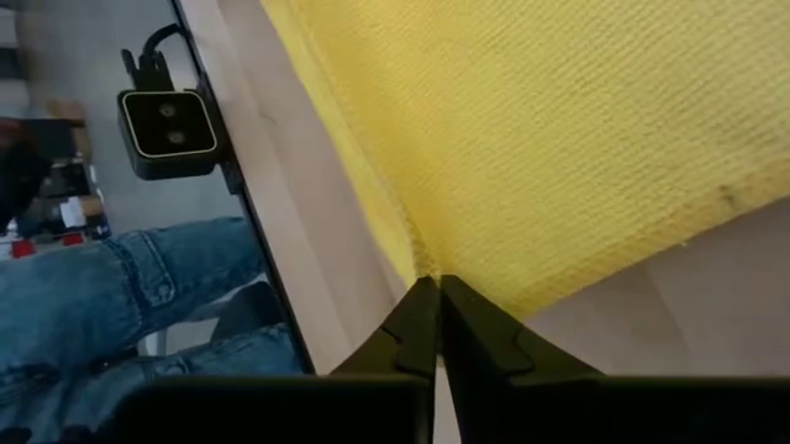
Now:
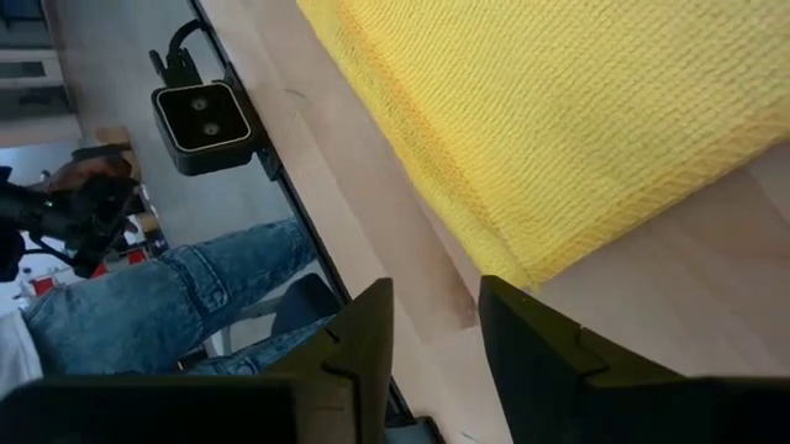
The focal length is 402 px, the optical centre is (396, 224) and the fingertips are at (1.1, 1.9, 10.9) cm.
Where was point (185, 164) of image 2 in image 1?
[144, 169]
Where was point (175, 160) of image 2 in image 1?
[134, 163]
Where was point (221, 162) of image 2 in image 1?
[182, 170]
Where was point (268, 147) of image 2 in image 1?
[232, 161]
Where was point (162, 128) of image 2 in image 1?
[125, 131]
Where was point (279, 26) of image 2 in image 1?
[259, 47]
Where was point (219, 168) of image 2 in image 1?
[179, 175]
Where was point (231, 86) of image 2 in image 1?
[203, 97]
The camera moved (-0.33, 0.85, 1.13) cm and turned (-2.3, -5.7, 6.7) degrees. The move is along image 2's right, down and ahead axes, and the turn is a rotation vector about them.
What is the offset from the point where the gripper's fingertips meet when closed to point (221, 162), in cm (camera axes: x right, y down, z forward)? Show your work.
Match in image 1: (182, 170)
Lens distortion: small
Corrected for the turn = (182, 170) rotated by (2.3, 5.7, -6.7) degrees = (224, 178)
Parallax in y = 178 − 162 = 16 px
Pixels from centre = 178 − 224 = -46 px
Depth = (focal length × move down − pixels from centre × move ahead) ÷ parallax = (402 × 0.85 − (-46) × 1.13) ÷ 16 = (341.7 − (-51.98)) ÷ 16 = 393.68 ÷ 16 = 24.6 cm
Right of the camera = (x − centre x) × depth ÷ focal length = (221 − 396) × 24.6 ÷ 402 = -10.7 cm
Down from the camera = (y − centre y) × depth ÷ focal length = (162 − 224) × 24.6 ÷ 402 = -3.8 cm
Offset = (right, down, depth) − fingertips = (-10.7, -3.8, 24.6) − (1.1, 1.9, 10.9) = (-11.8, -5.7, 13.7) cm
If I closed now, would that point be between the fingertips? no
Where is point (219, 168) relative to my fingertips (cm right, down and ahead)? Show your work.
Match in image 1: (179, 175)
Lens distortion: small
Corrected for the turn = (179, 175) rotated by (2.3, 5.7, -6.7) degrees = (222, 184)
Parallax in y = 184 − 168 = 16 px
Pixels from centre = 184 − 224 = -40 px
Depth = (focal length × move down − pixels from centre × move ahead) ÷ parallax = (402 × 0.85 − (-40) × 1.13) ÷ 16 = (341.7 − (-45.2)) ÷ 16 = 386.9 ÷ 16 = 24.2 cm
Right of the camera = (x − centre x) × depth ÷ focal length = (219 − 396) × 24.2 ÷ 402 = -10.7 cm
Down from the camera = (y − centre y) × depth ÷ focal length = (168 − 224) × 24.2 ÷ 402 = -3.4 cm
Offset = (right, down, depth) − fingertips = (-10.7, -3.4, 24.2) − (1.1, 1.9, 10.9) = (-11.8, -5.3, 13.3) cm
If I closed now, would that point be between the fingertips? no
